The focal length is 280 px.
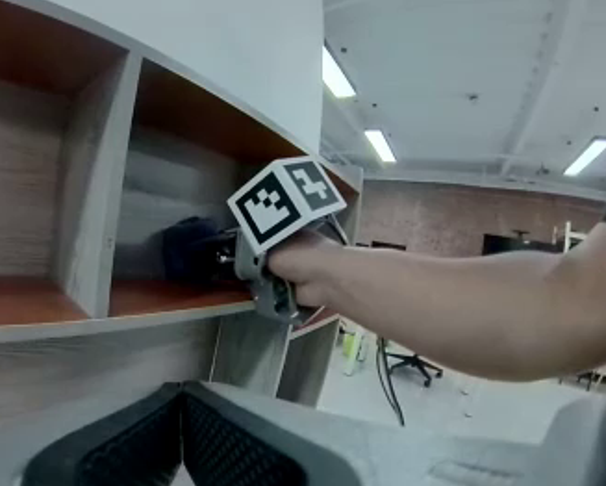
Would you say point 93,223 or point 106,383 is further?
point 106,383

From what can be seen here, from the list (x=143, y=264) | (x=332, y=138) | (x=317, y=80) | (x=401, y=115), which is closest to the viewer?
(x=143, y=264)

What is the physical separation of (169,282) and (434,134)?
187.78 inches

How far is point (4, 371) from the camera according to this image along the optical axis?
0.168 meters

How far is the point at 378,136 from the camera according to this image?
3740 mm

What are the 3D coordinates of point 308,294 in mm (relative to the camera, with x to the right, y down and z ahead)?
(7, 52, 296)

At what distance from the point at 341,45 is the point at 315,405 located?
2903mm

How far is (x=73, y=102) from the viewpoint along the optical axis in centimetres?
20.4

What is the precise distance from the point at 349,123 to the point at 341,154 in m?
1.214

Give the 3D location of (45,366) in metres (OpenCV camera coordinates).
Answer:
(-0.282, 0.151, 0.213)

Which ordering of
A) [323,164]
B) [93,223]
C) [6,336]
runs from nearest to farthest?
[6,336] < [93,223] < [323,164]

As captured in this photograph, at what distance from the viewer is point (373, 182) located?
5859 millimetres

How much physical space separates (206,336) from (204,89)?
40.4 cm

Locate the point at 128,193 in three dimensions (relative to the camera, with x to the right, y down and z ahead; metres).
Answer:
(-0.210, -0.064, 0.296)

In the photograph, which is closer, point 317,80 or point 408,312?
point 408,312

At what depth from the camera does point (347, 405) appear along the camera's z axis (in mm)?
2259

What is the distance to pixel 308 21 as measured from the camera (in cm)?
71.5

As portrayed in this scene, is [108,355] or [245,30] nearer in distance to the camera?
[108,355]

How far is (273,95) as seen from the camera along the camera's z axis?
1.866 feet

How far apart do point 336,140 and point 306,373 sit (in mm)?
4505

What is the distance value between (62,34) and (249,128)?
22.5 cm

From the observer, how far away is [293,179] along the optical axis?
0.850ft

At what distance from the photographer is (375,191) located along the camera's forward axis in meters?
5.850
